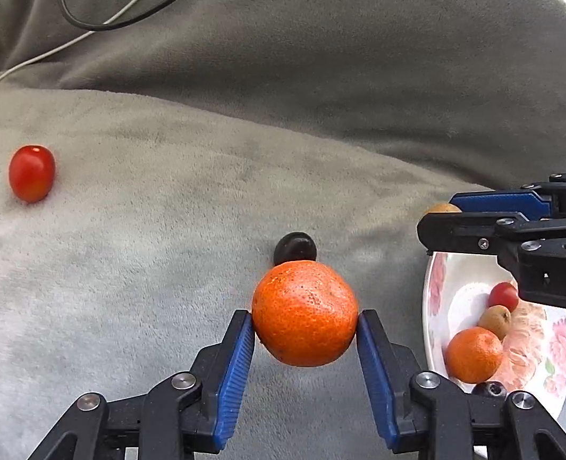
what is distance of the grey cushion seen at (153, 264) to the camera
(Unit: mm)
It's roughly 162 mm from the lens.
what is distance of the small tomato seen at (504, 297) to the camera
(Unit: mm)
It's roughly 197 mm from the lens.
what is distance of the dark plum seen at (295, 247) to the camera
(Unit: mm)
It's roughly 172 mm from the lens.
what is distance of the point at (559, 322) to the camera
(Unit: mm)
It's roughly 197 mm from the lens.
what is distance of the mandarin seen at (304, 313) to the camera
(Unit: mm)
It's roughly 104 mm from the lens.
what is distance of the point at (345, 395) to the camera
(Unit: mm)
It's roughly 158 mm from the lens.
